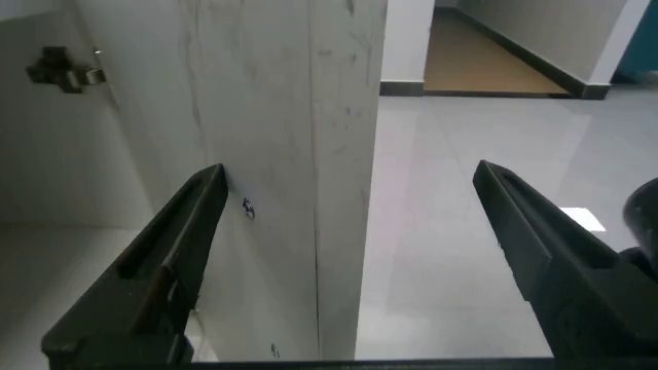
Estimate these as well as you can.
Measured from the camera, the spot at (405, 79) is 1.55 m away.
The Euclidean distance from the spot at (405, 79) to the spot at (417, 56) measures 0.11 m.
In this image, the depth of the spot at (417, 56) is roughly 1.50 m.
